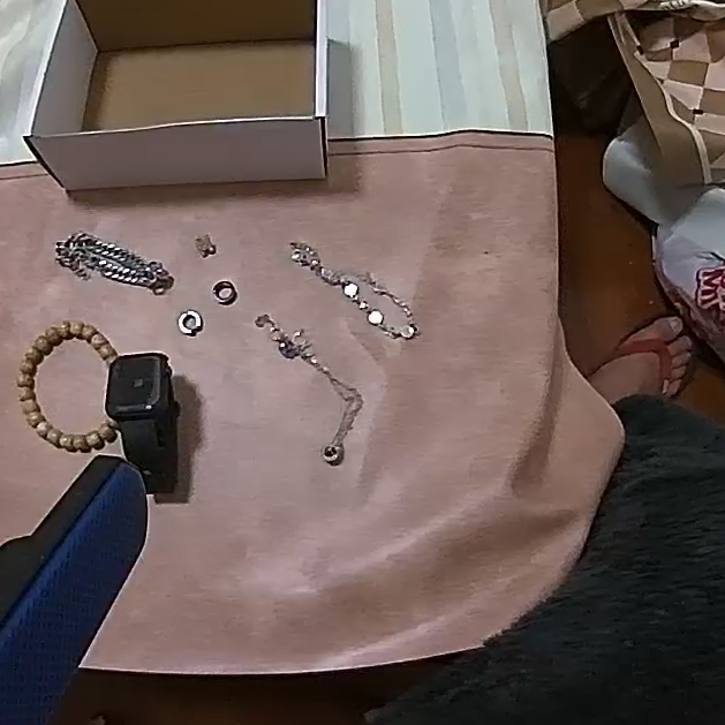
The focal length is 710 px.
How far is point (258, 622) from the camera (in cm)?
33.9
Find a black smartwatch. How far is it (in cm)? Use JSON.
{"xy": [138, 393], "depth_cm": 33.5}
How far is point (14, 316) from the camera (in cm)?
38.6
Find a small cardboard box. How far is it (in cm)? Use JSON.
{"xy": [176, 76], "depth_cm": 46.1}
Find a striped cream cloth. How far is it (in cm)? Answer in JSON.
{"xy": [433, 4], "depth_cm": 50.7}
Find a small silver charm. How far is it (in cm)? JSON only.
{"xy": [356, 284], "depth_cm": 42.0}
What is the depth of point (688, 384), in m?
0.863
